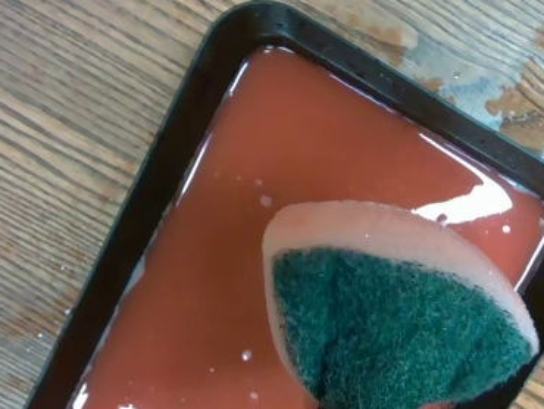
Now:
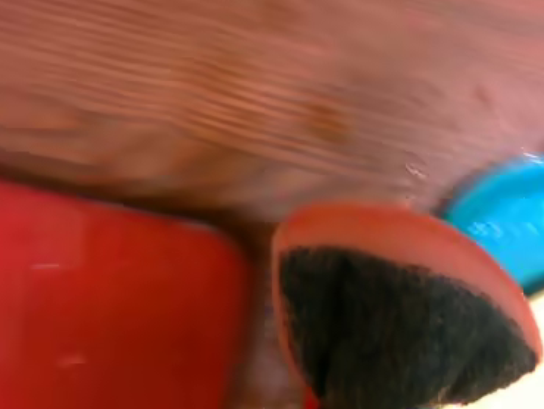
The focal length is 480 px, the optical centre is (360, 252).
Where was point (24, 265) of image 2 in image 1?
[318, 170]
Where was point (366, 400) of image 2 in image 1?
on the gripper
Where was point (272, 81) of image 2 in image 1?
out of view
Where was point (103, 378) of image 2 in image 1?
hidden
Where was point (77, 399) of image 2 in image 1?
hidden
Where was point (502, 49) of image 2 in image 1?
out of view
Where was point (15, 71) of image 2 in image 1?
out of view
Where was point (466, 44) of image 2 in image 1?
out of view
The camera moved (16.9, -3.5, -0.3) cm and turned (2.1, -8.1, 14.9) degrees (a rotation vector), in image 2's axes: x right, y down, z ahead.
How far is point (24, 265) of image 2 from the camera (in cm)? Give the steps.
Match in image 1: (318, 170)
Lens distortion: small
Corrected for the turn = (318, 170) rotated by (-2.1, 8.1, -14.9) degrees = (368, 193)
Parallax in x = 368 - 24 = 344 px
Pixels from centre = 368 - 360 = 8 px
Depth = (focal length × move right - pixels from centre × move ahead) / parallax = (480 × 16.9 - 8 × (-0.3)) / 344 = (8112 - (-2.4)) / 344 = 8114.4 / 344 = 23.6 cm
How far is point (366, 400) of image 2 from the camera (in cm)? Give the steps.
Match in image 1: it moves with the camera, so can't triangulate
Depth by eye ≈ 7.8 cm
